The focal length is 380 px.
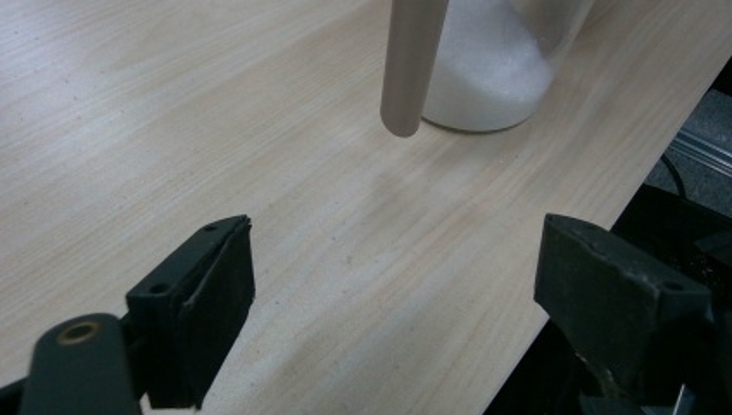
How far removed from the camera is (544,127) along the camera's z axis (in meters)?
0.187

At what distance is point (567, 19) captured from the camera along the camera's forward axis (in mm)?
155

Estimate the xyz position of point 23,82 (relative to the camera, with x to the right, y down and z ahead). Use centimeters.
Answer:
(-18.5, -6.8, 20.1)

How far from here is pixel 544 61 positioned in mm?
169

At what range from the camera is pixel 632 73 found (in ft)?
0.691

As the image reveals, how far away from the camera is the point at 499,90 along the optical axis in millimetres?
174

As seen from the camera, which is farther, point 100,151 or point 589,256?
point 100,151

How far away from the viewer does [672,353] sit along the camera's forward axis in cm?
6.1

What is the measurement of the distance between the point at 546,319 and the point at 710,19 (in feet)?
0.814

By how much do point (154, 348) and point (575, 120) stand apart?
0.203 m

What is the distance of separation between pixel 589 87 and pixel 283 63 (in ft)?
0.557

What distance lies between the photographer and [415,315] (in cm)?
13.5

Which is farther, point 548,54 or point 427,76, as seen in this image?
point 548,54

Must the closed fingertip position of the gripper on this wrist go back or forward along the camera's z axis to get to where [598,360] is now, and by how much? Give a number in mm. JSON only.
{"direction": "back", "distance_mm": 42}

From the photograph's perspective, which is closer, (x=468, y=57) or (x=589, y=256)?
(x=589, y=256)

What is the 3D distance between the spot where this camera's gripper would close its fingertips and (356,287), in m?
0.038

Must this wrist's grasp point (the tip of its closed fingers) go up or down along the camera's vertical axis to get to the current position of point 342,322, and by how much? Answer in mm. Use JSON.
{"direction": "down", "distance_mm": 33}

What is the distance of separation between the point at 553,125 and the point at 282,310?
15.6cm

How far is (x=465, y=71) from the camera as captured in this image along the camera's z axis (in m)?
0.166

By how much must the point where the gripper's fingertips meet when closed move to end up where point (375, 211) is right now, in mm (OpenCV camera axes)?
(-6, -6, 45)

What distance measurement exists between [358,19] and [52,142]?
0.179 meters

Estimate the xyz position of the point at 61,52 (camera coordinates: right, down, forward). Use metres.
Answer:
(-0.176, -0.089, 0.214)

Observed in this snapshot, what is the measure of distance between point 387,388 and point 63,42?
10.31 inches

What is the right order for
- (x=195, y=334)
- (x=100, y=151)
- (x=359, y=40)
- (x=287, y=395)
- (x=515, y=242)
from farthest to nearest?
1. (x=359, y=40)
2. (x=100, y=151)
3. (x=515, y=242)
4. (x=287, y=395)
5. (x=195, y=334)

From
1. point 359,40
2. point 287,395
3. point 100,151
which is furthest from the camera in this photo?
point 359,40

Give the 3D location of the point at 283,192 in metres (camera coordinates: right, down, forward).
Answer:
(-0.036, -0.006, 0.164)

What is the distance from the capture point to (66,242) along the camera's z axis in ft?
0.489
